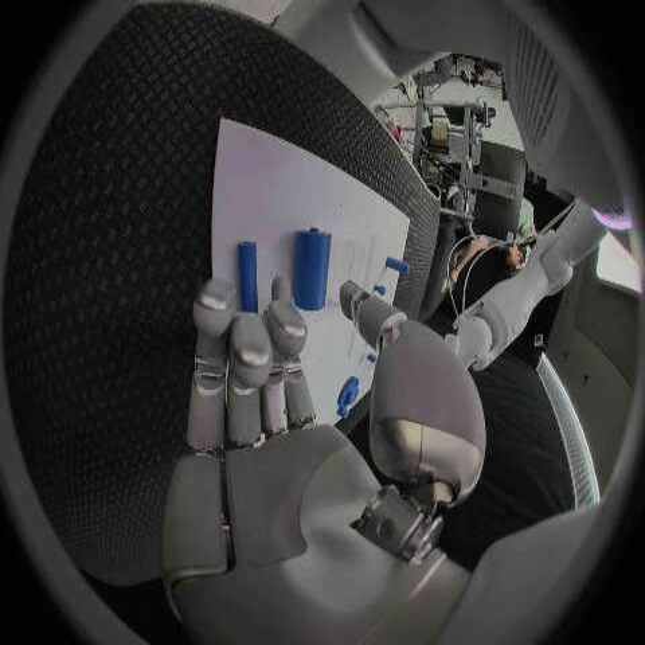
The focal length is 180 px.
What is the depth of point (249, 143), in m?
0.105
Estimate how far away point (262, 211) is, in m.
0.133
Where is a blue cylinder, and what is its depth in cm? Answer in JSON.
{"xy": [312, 247], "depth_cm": 15.2}
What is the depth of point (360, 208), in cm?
21.5
